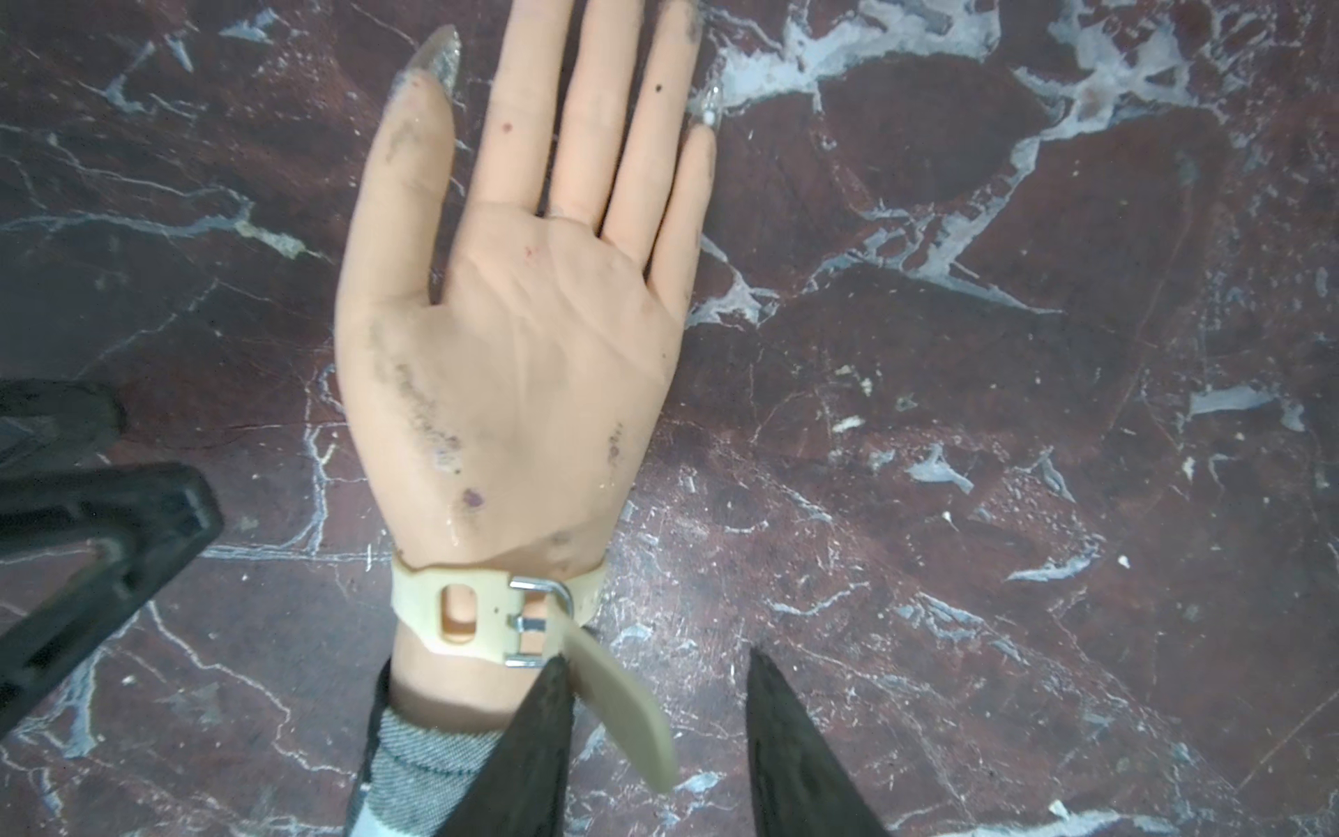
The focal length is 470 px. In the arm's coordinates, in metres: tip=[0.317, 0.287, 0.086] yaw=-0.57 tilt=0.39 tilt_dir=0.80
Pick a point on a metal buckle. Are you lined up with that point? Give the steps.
Metal buckle: pixel (537, 585)
Going straight down, the gripper lands at: (644, 546)
Gap right in the image ≈ -0.030 m
Gap up in the image ≈ 0.007 m, after correcting for the viewing angle (in raw pixels, the point is below the landing spot)
Image right, in the arm's axes = (cos(yaw), sin(yaw)) = (cos(-0.57), sin(-0.57)) = (0.842, -0.540)
Image up, in the arm's axes = (-sin(yaw), cos(yaw)) = (0.540, 0.842)
Move = gap right × image right + gap up × image up = -0.030 × (0.842, -0.540) + 0.007 × (0.540, 0.842) = (-0.021, 0.022) m
New position = tip + move = (0.317, 0.287) + (-0.021, 0.022) = (0.296, 0.309) m
Length of the move = √((-0.021)² + 0.022²) = 0.030 m
Lined up (within 0.02 m)? 0.030 ≥ 0.02, so no
